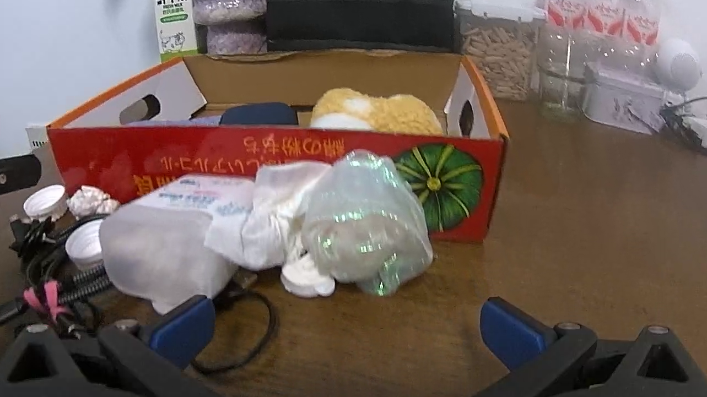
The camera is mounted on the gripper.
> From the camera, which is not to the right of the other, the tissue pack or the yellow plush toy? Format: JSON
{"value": "the tissue pack"}
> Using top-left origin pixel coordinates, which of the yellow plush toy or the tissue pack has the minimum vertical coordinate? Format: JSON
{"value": "the yellow plush toy"}
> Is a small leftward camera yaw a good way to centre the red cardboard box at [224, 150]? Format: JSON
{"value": "yes"}
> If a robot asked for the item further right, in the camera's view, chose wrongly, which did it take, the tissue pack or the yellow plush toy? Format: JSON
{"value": "the tissue pack"}
